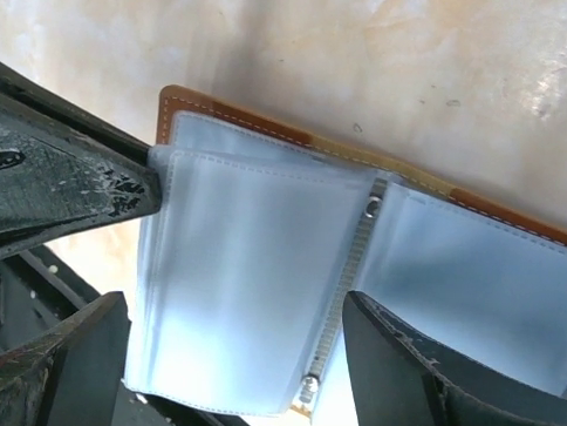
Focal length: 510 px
What distance is the spot at (396, 8) from the camera at in mm? Just the number.
142

Give the depth of the spot at (460, 312) relative to the camera. In mm, please. Just the number.
142

Which is further into the scene, the spot at (117, 278) or the spot at (441, 65)?
spot at (117, 278)

I'd like the distance from the camera to the spot at (451, 268). In mm, please. Just the number.
141

